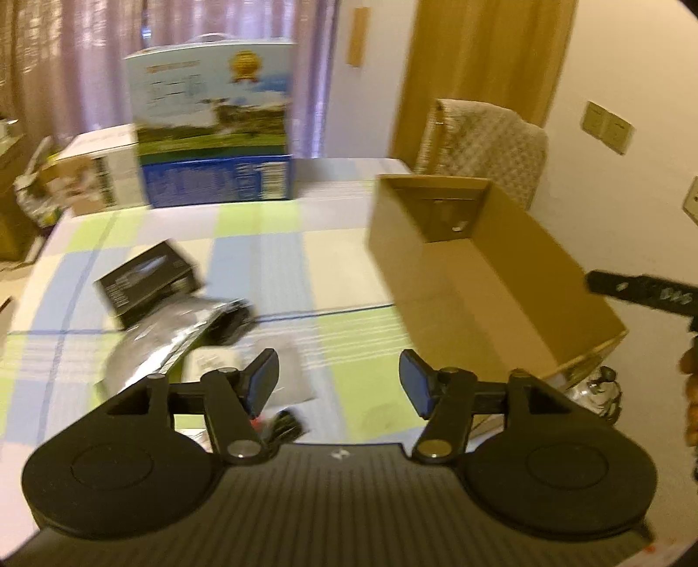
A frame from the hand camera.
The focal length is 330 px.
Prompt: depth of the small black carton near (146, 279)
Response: 0.365 m.

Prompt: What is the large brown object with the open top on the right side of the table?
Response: It is an open cardboard box.

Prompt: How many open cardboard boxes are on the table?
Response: Just one.

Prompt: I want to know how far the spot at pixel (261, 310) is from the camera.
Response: 0.415 m.

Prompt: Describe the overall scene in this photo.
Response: A robot's black gripper is in front of a table in a bright room, with a mix of packaged items on the table. A chair with something draped over it stands behind the table, and there are curtains in the background. Part of another dark device, with what looks like a hand near it, can be seen at the right edge.

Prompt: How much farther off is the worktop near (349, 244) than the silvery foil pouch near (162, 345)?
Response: 0.225 m.

